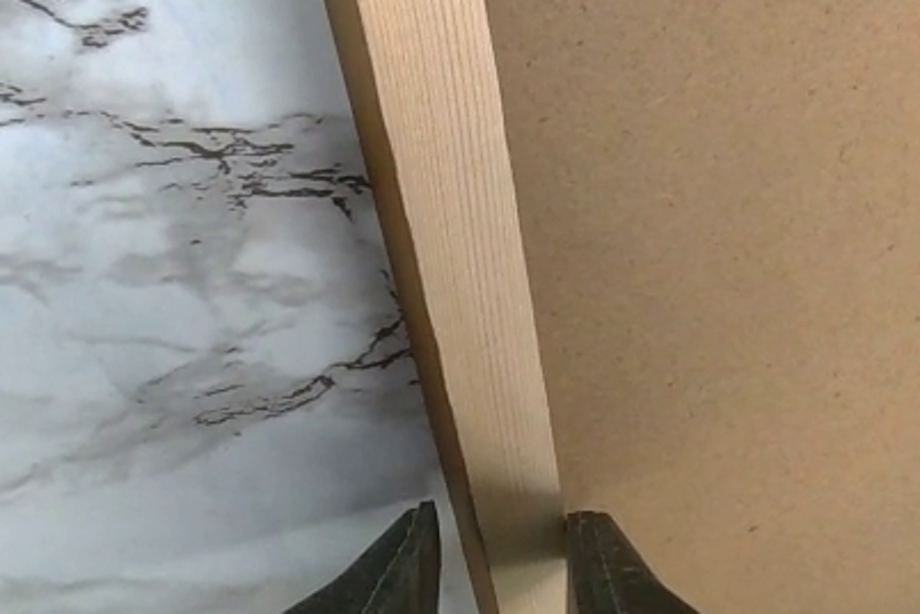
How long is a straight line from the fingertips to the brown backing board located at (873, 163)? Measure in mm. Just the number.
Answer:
85
